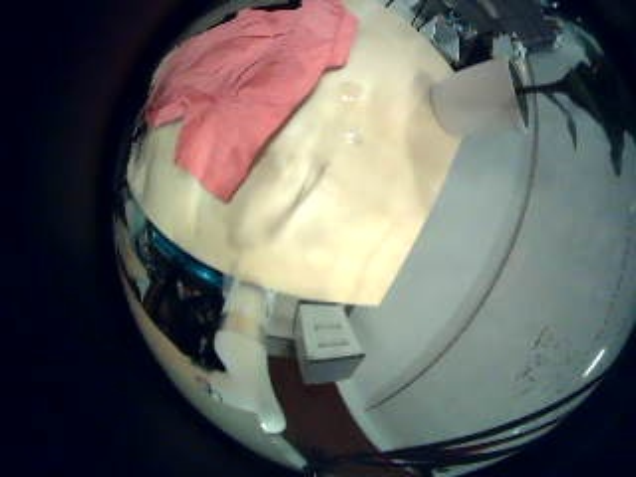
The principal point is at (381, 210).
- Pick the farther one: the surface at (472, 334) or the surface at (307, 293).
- the surface at (472, 334)
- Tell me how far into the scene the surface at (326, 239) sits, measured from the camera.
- 0.287 metres
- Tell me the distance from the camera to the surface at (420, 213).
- 0.391 metres
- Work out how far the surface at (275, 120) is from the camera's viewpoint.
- 0.183 metres
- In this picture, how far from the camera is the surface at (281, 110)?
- 0.183 metres
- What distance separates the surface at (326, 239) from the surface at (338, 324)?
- 1.090 metres
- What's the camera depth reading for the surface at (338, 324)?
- 0.952 metres
